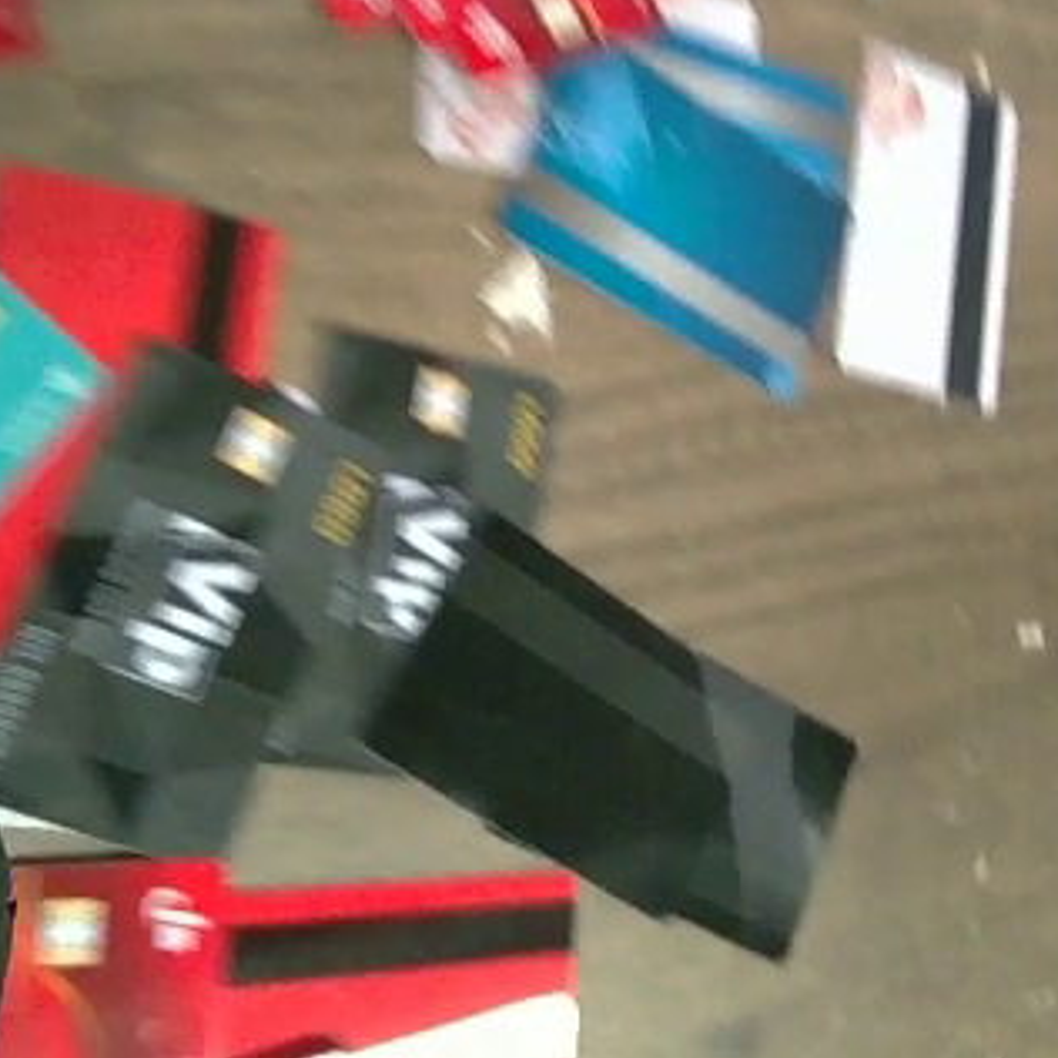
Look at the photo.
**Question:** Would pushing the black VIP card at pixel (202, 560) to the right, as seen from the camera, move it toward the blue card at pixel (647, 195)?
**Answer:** yes

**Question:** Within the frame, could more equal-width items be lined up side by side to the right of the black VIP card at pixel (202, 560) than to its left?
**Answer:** yes

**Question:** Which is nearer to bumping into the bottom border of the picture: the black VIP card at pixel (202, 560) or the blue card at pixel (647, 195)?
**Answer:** the black VIP card

